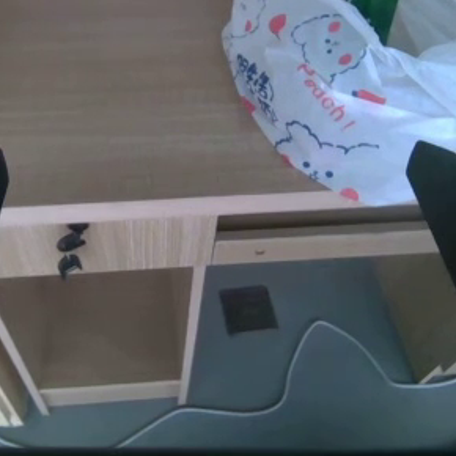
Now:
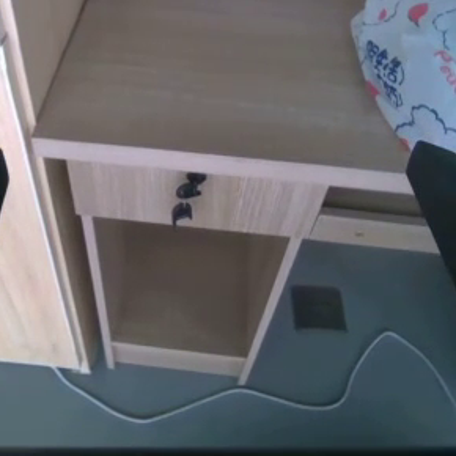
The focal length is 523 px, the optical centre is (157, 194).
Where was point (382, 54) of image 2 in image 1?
[252, 68]
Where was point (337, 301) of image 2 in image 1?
[265, 298]
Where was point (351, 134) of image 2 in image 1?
[231, 157]
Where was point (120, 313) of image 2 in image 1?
[43, 360]
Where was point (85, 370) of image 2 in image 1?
[17, 423]
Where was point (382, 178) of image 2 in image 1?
[270, 200]
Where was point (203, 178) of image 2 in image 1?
[85, 227]
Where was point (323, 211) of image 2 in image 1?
[219, 237]
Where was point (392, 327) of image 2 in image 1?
[321, 316]
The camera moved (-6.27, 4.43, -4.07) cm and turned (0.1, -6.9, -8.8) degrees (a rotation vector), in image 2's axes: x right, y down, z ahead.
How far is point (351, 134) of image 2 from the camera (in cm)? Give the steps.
Match in image 1: (231, 157)
Lens distortion: small
Without the rotation = (231, 157) rotated by (-0.1, 6.9, 8.8) degrees = (301, 174)
Shift in x = 301 - 351 = -50 px
Pixels from centre = 301 - 157 = 144 px
Depth = (focal length * move right - pixels from centre * move ahead) / shift = (523 * (-6.27) - 144 * (-4.07)) / (-50) = (-3279.21 - (-586.08)) / (-50) = -2693.13 / (-50) = 53.9 cm
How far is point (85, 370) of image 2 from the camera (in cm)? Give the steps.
Match in image 1: (17, 423)
Lens distortion: small
Without the rotation = (17, 423) rotated by (-0.1, 6.9, 8.8) degrees = (50, 399)
Shift in x = 50 - 85 = -35 px
Pixels from centre = 50 - 157 = -107 px
Depth = (focal length * move right - pixels from centre * move ahead) / shift = (523 * (-6.27) - (-107) * (-4.07)) / (-35) = (-3279.21 - 435.49) / (-35) = -3714.7 / (-35) = 106.1 cm
